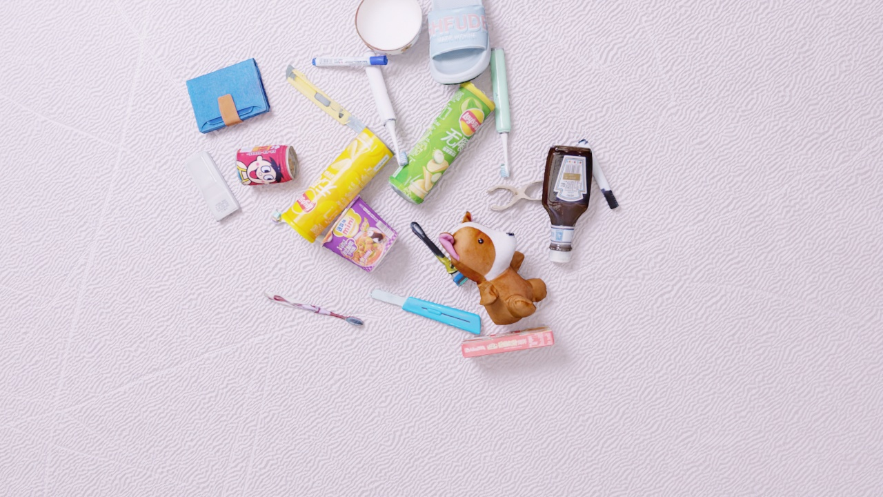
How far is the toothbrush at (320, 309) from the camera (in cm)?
112.7
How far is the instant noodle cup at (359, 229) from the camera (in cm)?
107.9
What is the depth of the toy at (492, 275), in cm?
104.9
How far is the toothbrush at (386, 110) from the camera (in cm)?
107.9
